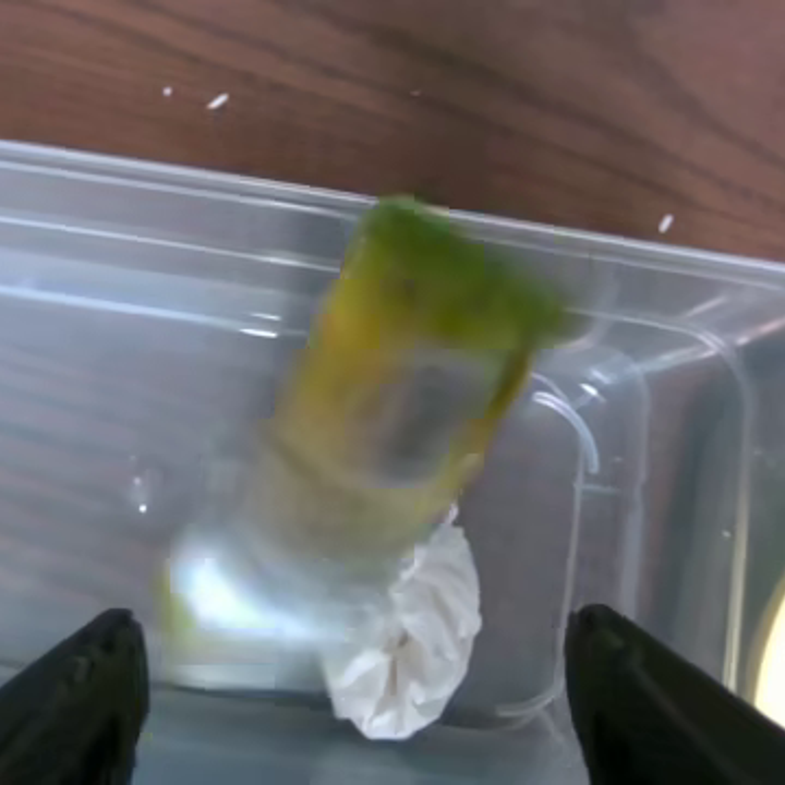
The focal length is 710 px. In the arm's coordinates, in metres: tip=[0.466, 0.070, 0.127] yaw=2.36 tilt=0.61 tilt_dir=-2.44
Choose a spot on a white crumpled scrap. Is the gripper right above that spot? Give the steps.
White crumpled scrap: pixel (404, 642)
Going straight down, the gripper lands at: (321, 564)
Offset right in the picture ~ 0.022 m
Offset up in the picture ~ -0.018 m
Picture right, in the arm's axes = (cos(yaw), sin(yaw)) = (cos(2.36), sin(2.36)) = (-0.710, 0.704)
Picture up, in the arm's axes = (-sin(yaw), cos(yaw)) = (-0.704, -0.710)
Move = offset right * picture right + offset up * picture up = 0.022 * (-0.710, 0.704) + (-0.018) * (-0.704, -0.710) = (-0.003, 0.028) m
Goal = tip + move = (0.466, 0.070) + (-0.003, 0.028) = (0.463, 0.098) m
Distance to move = sqrt((-0.003)**2 + 0.028**2) = 0.028 m
Lined up (within 0.02 m)? 0.028 >= 0.02, so no
